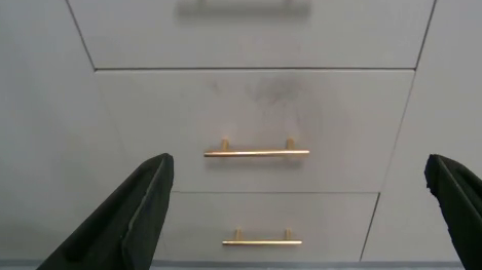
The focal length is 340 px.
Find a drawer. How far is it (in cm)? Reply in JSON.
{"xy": [327, 27], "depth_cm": 36.0}
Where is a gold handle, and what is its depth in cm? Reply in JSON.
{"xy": [238, 242], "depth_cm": 66.5}
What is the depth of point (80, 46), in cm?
38.2
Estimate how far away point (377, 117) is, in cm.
44.9
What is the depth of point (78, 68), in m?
0.402
